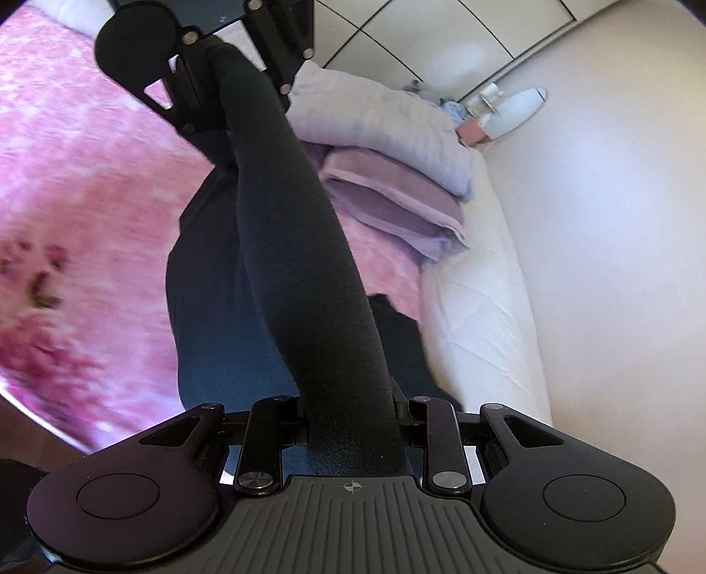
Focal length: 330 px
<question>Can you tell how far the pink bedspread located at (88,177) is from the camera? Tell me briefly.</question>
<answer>Measured from the camera, the pink bedspread located at (88,177) is 0.398 meters away.</answer>
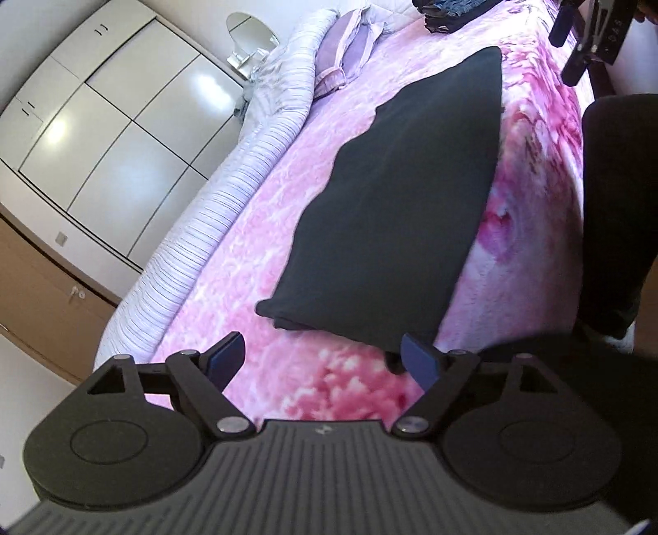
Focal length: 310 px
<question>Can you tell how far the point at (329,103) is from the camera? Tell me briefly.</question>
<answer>Measured from the camera, the point at (329,103) is 1.056 meters away.</answer>
